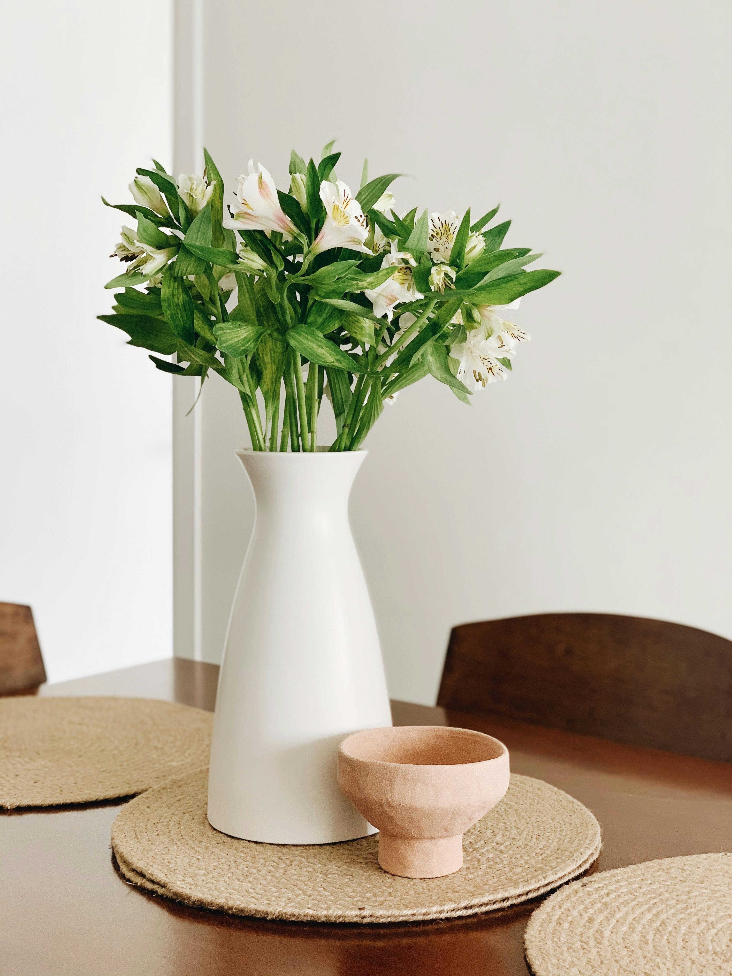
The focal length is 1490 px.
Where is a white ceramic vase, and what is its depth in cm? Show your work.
Pixel: (296, 658)
Edge pixels: (281, 842), (313, 453)
Size in pixels = sqrt((313 - 281)**2 + (842 - 453)**2) = 390 px
True size ~ 30.3 cm
Distance = focal length * true size / size in pixels = 1490 * 30.3 / 390 = 115.8 cm
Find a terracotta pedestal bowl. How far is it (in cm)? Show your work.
Pixel: (422, 791)
Edge pixels: (346, 794), (507, 788)
Size in pixels = sqrt((507 - 346)**2 + (794 - 788)**2) = 161 px
True size ~ 11.6 cm
Distance = focal length * true size / size in pixels = 1490 * 11.6 / 161 = 107.4 cm
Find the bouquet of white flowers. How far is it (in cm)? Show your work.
Pixel: (313, 295)
Edge pixels: (114, 256), (524, 334)
Size in pixels = sqrt((524 - 114)**2 + (334 - 256)**2) = 417 px
True size ~ 32.1 cm
Distance = focal length * true size / size in pixels = 1490 * 32.1 / 417 = 114.7 cm
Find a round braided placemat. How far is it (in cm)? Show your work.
Pixel: (350, 870)
Edge pixels: (120, 862), (596, 854)
Size in pixels = sqrt((596 - 120)**2 + (862 - 854)**2) = 476 px
True size ~ 35.9 cm
Distance = focal length * true size / size in pixels = 1490 * 35.9 / 476 = 112.4 cm
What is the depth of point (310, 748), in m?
1.14
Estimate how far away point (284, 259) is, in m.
1.14
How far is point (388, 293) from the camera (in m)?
1.13
